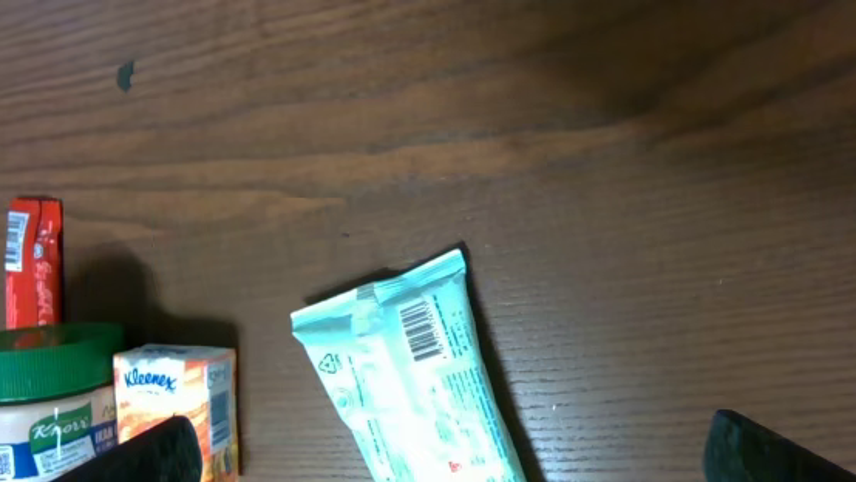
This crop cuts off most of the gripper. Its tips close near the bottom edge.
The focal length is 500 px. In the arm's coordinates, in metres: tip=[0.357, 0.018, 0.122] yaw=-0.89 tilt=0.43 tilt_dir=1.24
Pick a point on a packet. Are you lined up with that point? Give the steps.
Packet: at (388, 339)
Going straight down, the gripper lands at: (514, 335)
Error right in the image ≈ -0.050 m
Error up in the image ≈ 0.000 m
Image right, in the arm's axes = (cos(yaw), sin(yaw)) = (cos(-0.89), sin(-0.89)) = (0.629, -0.777)
Image up, in the arm's axes = (-sin(yaw), cos(yaw)) = (0.777, 0.629)
Move = error right × image right + error up × image up = -0.050 × (0.629, -0.777) + 0.000 × (0.777, 0.629) = (-0.031, 0.039) m
Goal = tip + move = (0.357, 0.018) + (-0.031, 0.039) = (0.326, 0.057) m
Length of the move = √((-0.031)² + 0.039²) = 0.050 m
Lined up (within 0.02 m)? 0.050 ≥ 0.02, so no
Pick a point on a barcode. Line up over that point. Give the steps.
Barcode: at (414, 314)
Going straight down, the gripper lands at: (514, 335)
Error right in the image ≈ -0.040 m
Error up in the image ≈ 0.011 m
Image right, in the arm's axes = (cos(yaw), sin(yaw)) = (cos(-0.89), sin(-0.89)) = (0.629, -0.777)
Image up, in the arm's axes = (-sin(yaw), cos(yaw)) = (0.777, 0.629)
Move = error right × image right + error up × image up = -0.040 × (0.629, -0.777) + 0.011 × (0.777, 0.629) = (-0.017, 0.038) m
Goal = tip + move = (0.357, 0.018) + (-0.017, 0.038) = (0.340, 0.056) m
Length of the move = √((-0.017)² + 0.038²) = 0.042 m
Already lined up (within 0.02 m)? 0.042 ≥ 0.02, so no
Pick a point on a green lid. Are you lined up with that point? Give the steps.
Green lid: at (44, 362)
Going straight down, the gripper lands at: (514, 335)
Error right in the image ≈ -0.205 m
Error up in the image ≈ -0.013 m
Image right, in the arm's axes = (cos(yaw), sin(yaw)) = (cos(-0.89), sin(-0.89)) = (0.629, -0.777)
Image up, in the arm's axes = (-sin(yaw), cos(yaw)) = (0.777, 0.629)
Move = error right × image right + error up × image up = -0.205 × (0.629, -0.777) + (-0.013) × (0.777, 0.629) = (-0.139, 0.151) m
Goal = tip + move = (0.357, 0.018) + (-0.139, 0.151) = (0.218, 0.169) m
Length of the move = √((-0.139)² + 0.151²) = 0.205 m
Lined up (within 0.02 m)? 0.205 ≥ 0.02, so no
